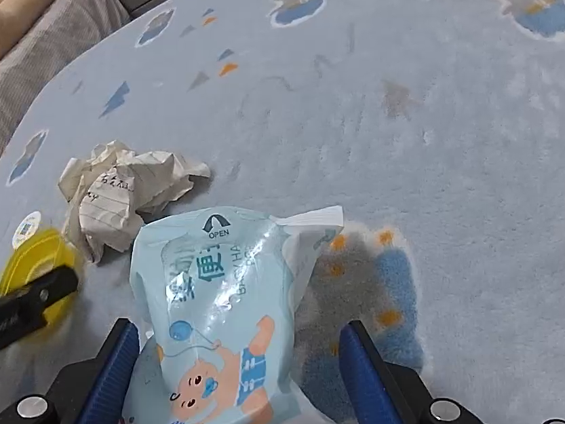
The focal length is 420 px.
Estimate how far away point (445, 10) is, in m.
0.228
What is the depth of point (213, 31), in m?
0.376
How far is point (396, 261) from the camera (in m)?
0.153
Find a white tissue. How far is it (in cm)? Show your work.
Position in the image: (112, 186)
Edges: (64, 236), (157, 151)
Span in the image = sqrt((157 - 64)^2 + (236 - 151)^2) = 126 px
True span: about 7.4 cm
Distance from the camera = focal length * true span / span in the image = 420 * 7.4 / 126 = 24.7 cm
